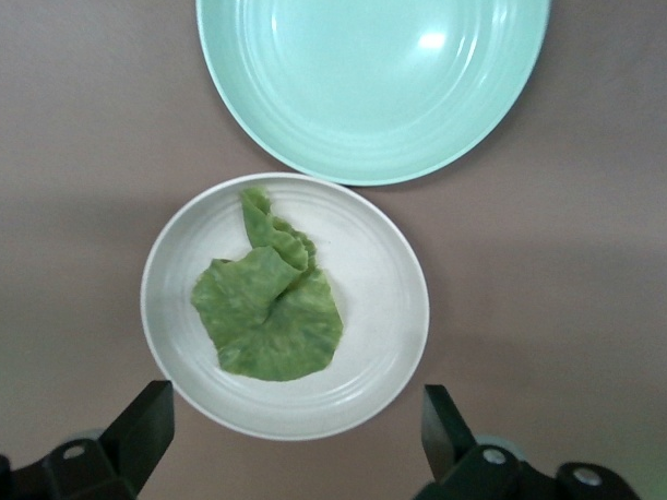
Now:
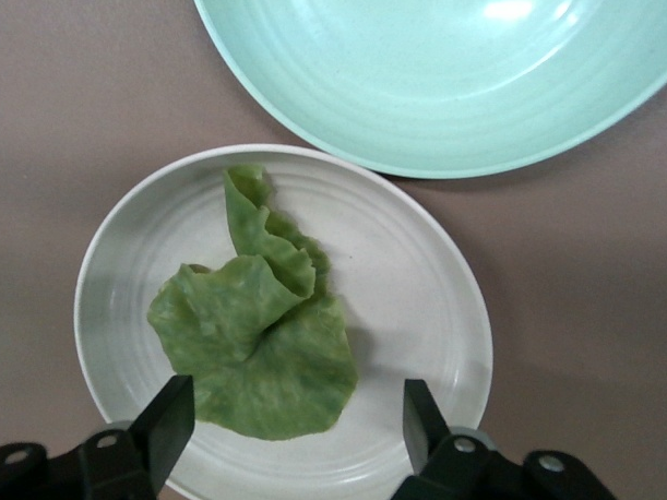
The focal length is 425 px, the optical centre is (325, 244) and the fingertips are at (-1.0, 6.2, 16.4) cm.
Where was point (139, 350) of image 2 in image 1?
[184, 326]
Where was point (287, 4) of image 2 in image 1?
[272, 82]
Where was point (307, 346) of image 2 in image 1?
[306, 305]
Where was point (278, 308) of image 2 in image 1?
[285, 280]
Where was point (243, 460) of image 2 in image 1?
[266, 398]
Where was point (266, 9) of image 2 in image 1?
[259, 86]
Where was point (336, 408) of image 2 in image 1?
[330, 351]
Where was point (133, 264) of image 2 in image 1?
[178, 264]
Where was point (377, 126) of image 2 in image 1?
[338, 154]
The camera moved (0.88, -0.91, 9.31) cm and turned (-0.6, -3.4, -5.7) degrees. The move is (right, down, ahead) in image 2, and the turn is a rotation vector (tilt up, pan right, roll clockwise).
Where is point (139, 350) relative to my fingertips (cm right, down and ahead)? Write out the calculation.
In image 1: (184, 326)
Lens distortion: small
Without the rotation = (184, 326) rotated by (0.6, 3.4, 5.7) degrees = (205, 307)
Parallax in x = 205 − 139 = 66 px
Pixels from centre = 205 − 325 = -120 px
Depth = (focal length × move right − pixels from centre × move ahead) / parallax = (425 × 0.88 − (-120) × 9.31) / 66 = (374 − (-1117.2)) / 66 = 1491.2 / 66 = 22.6 cm
Right of the camera = (x − centre x) × depth / focal length = (139 − 325) × 22.6 / 425 = -9.9 cm
Down from the camera = (y − centre y) × depth / focal length = (350 − 244) × 22.6 / 425 = 5.6 cm
From the fingertips = (right, down, depth) − fingertips = (-9.9, 5.6, 22.6) − (-1.0, 6.2, 16.4) = (-8.9, -0.6, 6.2) cm
Between the fingers? no
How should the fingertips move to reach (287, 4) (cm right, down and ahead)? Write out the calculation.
In image 1: (272, 82)
Lens distortion: small
Without the rotation = (272, 82) rotated by (0.6, 3.4, 5.7) degrees = (314, 74)
Parallax in y = 74 − 4 = 70 px
Pixels from centre = 74 − 244 = -170 px
Depth = (focal length × move down − pixels from centre × move ahead) / parallax = (425 × (-0.91) − (-170) × 9.31) / 70 = (-386.75 − (-1582.7)) / 70 = 1195.95 / 70 = 17.1 cm
Right of the camera = (x − centre x) × depth / focal length = (287 − 325) × 17.1 / 425 = -1.5 cm
Down from the camera = (y − centre y) × depth / focal length = (4 − 244) × 17.1 / 425 = -9.7 cm
From the fingertips = (right, down, depth) − fingertips = (-1.5, -9.7, 17.1) − (-1.0, 6.2, 16.4) = (-0.5, -15.9, 0.7) cm
Between the fingers? no
